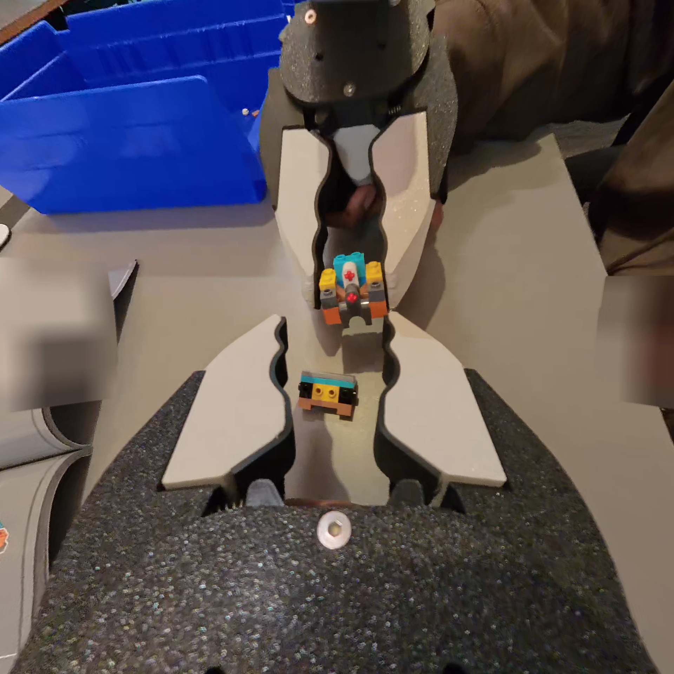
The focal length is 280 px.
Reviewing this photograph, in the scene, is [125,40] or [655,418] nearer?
[655,418]

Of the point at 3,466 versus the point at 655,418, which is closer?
the point at 655,418

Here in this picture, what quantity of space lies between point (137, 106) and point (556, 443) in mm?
343

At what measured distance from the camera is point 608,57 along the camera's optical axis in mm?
221

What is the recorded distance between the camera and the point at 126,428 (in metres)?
0.187

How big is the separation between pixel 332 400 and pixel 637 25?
0.351 metres

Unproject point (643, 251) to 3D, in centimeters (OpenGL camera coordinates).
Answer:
(22.2, 6.2, -20.5)

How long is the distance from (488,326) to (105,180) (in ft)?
1.177

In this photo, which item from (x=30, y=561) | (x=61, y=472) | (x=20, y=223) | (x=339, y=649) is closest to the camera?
(x=339, y=649)

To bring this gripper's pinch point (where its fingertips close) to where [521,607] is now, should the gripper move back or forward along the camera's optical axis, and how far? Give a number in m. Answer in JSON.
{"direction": "back", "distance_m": 0.103}

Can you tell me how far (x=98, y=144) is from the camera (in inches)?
9.19

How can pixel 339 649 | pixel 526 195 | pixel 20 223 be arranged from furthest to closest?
pixel 20 223
pixel 526 195
pixel 339 649

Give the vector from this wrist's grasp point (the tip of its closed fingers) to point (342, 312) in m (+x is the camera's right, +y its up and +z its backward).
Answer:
(0.003, 0.003, 0.001)

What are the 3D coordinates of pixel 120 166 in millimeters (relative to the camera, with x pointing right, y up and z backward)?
(-192, 152, -252)

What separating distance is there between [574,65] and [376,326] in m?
0.258

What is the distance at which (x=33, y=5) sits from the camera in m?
1.358

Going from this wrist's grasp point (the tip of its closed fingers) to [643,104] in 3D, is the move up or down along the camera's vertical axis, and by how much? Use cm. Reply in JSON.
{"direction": "up", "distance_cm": 19.7}

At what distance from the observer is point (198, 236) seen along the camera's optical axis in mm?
269

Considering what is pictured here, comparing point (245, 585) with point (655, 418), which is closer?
point (245, 585)

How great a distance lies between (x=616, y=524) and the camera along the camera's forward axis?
130 mm

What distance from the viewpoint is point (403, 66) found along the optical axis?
0.130 metres

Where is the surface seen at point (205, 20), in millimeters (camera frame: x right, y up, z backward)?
(-141, 341, -305)

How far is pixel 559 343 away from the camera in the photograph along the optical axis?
173mm

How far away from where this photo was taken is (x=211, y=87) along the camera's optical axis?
0.188m

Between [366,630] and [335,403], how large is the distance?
12.6 centimetres

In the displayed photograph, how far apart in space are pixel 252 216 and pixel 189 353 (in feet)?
0.481

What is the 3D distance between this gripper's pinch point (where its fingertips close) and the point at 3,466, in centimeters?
22.4
